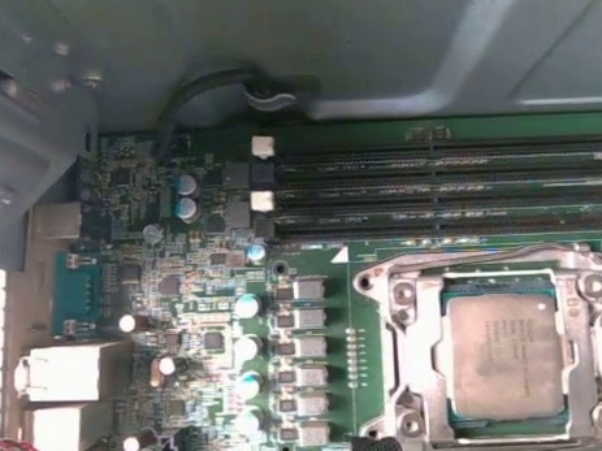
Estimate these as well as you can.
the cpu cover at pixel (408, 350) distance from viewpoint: 19 centimetres.
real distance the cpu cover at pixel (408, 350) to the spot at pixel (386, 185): 6 centimetres.
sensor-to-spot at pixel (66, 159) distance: 15 centimetres.
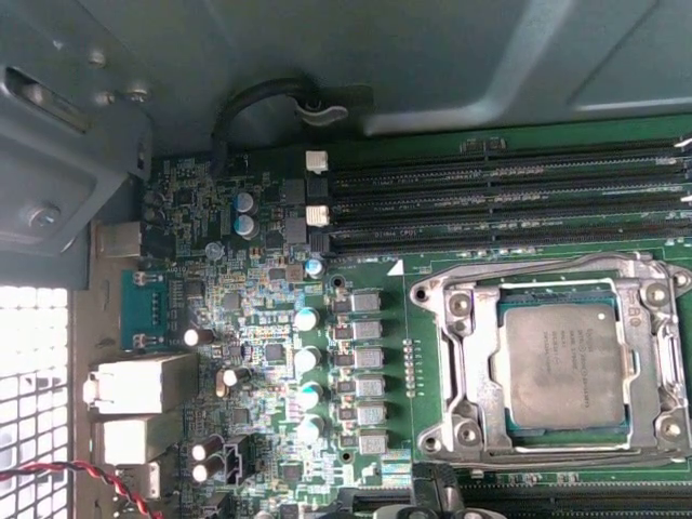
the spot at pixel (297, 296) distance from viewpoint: 17 centimetres.
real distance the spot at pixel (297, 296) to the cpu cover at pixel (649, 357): 13 centimetres.
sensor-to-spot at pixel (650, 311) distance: 15 centimetres.
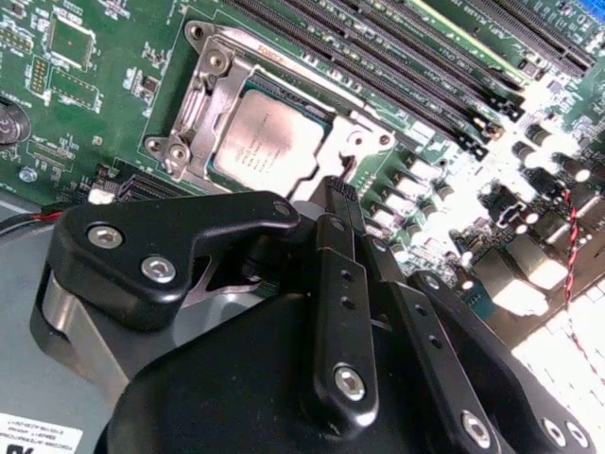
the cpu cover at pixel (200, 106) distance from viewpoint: 16 centimetres.
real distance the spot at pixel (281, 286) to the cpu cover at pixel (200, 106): 9 centimetres.
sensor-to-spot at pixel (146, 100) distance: 17 centimetres.
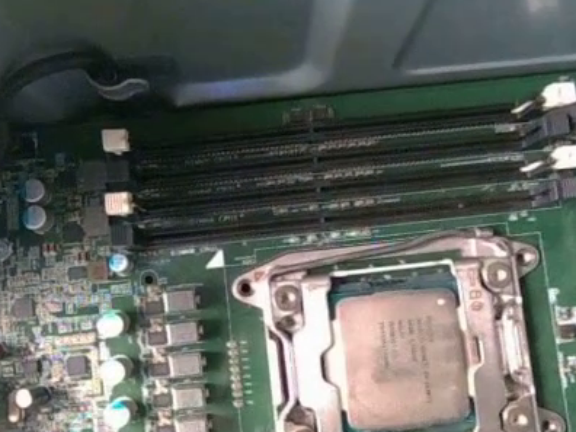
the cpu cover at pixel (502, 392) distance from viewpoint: 18 centimetres.
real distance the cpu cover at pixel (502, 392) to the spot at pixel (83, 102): 16 centimetres.
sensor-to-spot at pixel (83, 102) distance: 19 centimetres.
